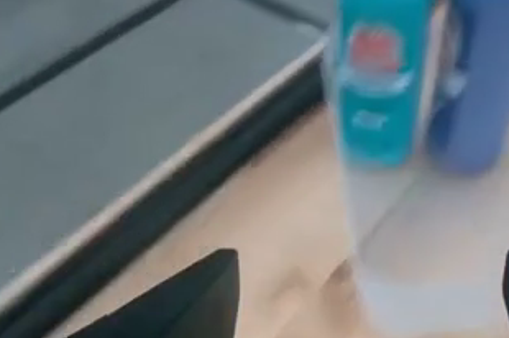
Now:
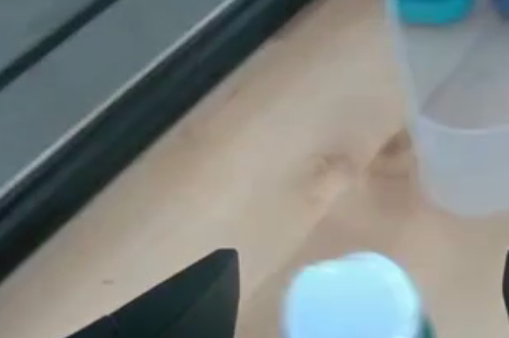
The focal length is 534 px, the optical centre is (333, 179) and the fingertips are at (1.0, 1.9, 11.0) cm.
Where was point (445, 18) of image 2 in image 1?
[387, 164]
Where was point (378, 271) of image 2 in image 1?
out of view
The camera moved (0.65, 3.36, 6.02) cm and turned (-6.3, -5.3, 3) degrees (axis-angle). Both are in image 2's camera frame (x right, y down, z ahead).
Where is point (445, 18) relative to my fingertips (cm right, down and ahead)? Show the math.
Match in image 1: (387, 164)
Lens distortion: small
Corrected for the turn = (387, 164) rotated by (6.3, 5.3, -3) degrees = (436, 100)
Disparity in y = 100 − 18 = 82 px
Pixels from centre = 100 − 179 = -79 px
Depth = (focal length × move down − pixels from centre × move ahead) / disparity = (534 × 3.36 − (-79) × 6.02) / 82 = (1794.24 − (-475.58)) / 82 = 2269.82 / 82 = 27.7 cm
Right of the camera = (x − centre x) × depth / focal length = (445 − 333) × 27.7 / 534 = 5.8 cm
Down from the camera = (y − centre y) × depth / focal length = (18 − 179) × 27.7 / 534 = -8.4 cm
Offset = (right, down, depth) − fingertips = (5.8, -8.4, 27.7) − (1.0, 1.9, 11.0) = (4.8, -10.3, 16.7) cm
Would the fingertips close on that exact spot? no
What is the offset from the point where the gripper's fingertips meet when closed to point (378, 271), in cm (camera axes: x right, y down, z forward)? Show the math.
Match in image 1: out of view, so can't triangulate
Estimated depth ≈ 13.6 cm
Right of the camera = (x − centre x) × depth / focal length = (378 − 333) × 13.6 / 534 = 1.1 cm
Down from the camera = (y − centre y) × depth / focal length = (271 − 179) × 13.6 / 534 = 2.3 cm
Offset = (right, down, depth) − fingertips = (1.1, 2.3, 13.6) − (1.0, 1.9, 11.0) = (0.1, 0.4, 2.6) cm
Would the fingertips close on that exact spot? no
